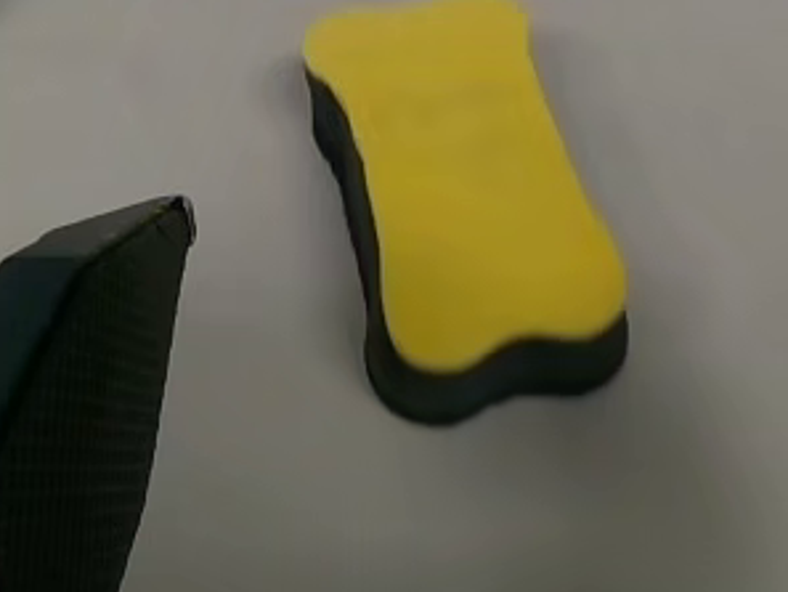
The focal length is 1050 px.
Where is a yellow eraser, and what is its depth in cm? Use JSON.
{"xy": [494, 280], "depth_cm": 15.6}
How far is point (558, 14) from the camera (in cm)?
21.0
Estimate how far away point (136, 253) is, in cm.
8.8
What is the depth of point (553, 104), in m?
0.195
